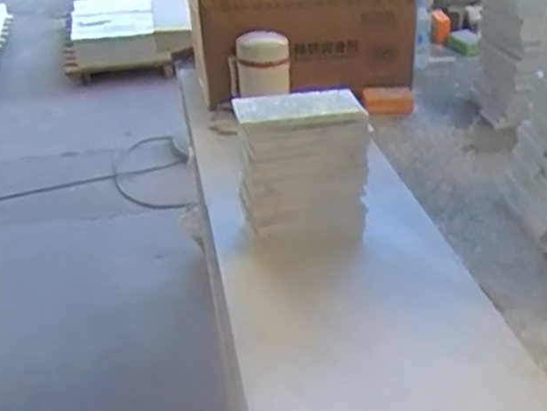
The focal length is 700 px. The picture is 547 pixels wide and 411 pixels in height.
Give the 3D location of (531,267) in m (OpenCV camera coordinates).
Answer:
(0.340, 0.082, 0.884)

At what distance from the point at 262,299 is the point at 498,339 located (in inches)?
11.37

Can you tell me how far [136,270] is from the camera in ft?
7.70

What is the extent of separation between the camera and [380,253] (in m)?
0.91

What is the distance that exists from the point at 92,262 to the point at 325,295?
1678mm

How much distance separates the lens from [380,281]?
2.833ft

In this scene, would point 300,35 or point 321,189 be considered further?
point 300,35

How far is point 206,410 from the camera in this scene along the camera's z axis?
68.46 inches

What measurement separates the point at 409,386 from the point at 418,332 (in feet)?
0.28

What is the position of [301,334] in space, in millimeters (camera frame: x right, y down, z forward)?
(33, 149, 803)

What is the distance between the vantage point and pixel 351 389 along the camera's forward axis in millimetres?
714

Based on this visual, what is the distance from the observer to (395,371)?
72.5 centimetres

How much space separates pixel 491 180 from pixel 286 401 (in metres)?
0.54

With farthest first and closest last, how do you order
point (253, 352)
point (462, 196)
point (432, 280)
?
point (462, 196) > point (432, 280) > point (253, 352)

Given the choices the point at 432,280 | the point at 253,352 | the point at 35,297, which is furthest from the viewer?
the point at 35,297

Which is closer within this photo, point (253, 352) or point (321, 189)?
point (253, 352)

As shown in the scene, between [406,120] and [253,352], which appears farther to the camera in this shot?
[406,120]

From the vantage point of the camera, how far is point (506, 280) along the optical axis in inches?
33.95

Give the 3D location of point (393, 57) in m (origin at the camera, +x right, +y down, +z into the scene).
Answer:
(0.233, -0.286, 1.337)

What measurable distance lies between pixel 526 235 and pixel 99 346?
1.47m

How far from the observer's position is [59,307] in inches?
87.26

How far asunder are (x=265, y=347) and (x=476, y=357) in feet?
0.77

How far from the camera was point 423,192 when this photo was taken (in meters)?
1.06
